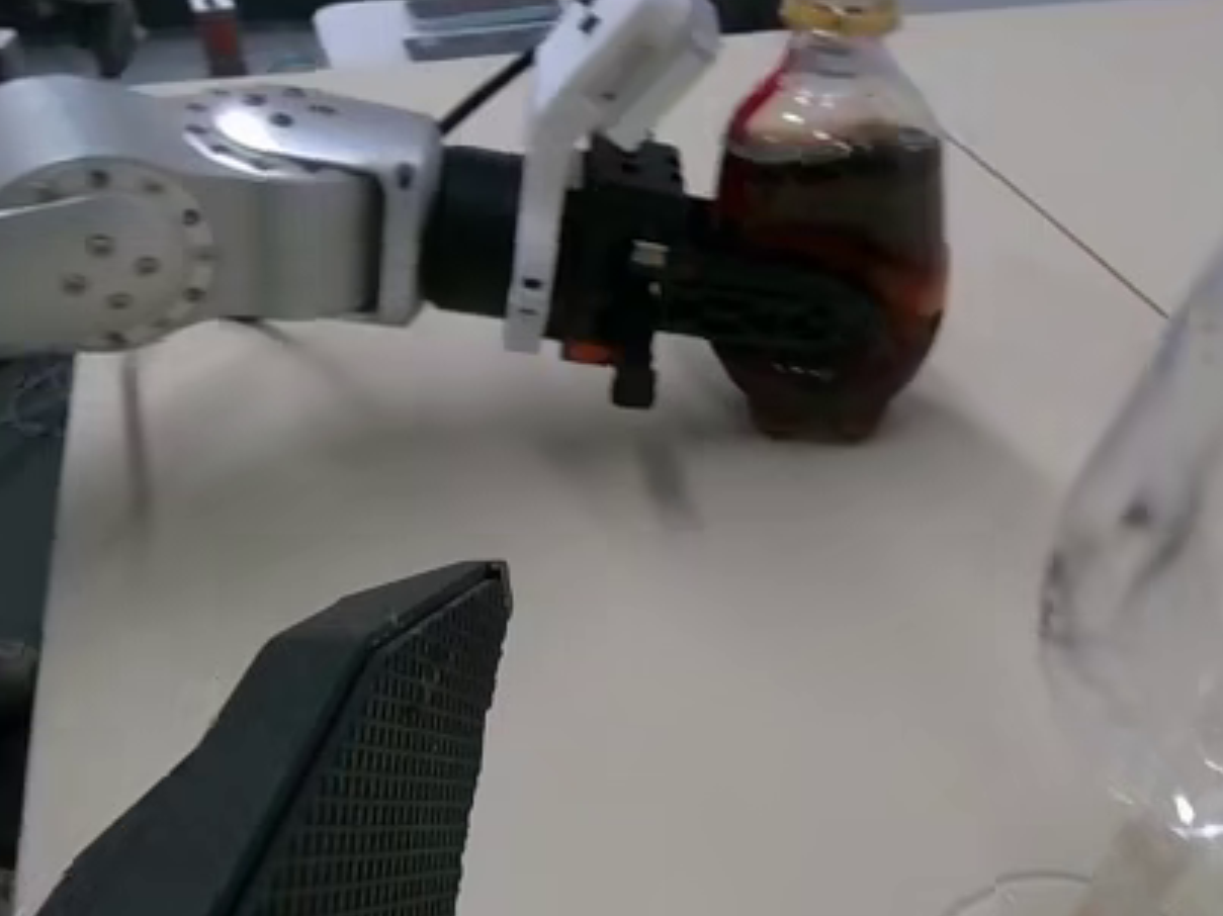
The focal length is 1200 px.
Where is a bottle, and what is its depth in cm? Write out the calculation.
Position in the image: (833, 168)
Opposite edges: (720, 193), (941, 188)
Apparent span = √((941 - 720)² + (193 - 188)²) = 221 px
Real span ≈ 7.0 cm
Depth = focal length · real span / apparent span = 1200 · 7.0 / 221 = 38.0 cm
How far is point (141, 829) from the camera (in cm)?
6.2
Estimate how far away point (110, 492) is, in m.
0.370
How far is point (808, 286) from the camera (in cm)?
36.9
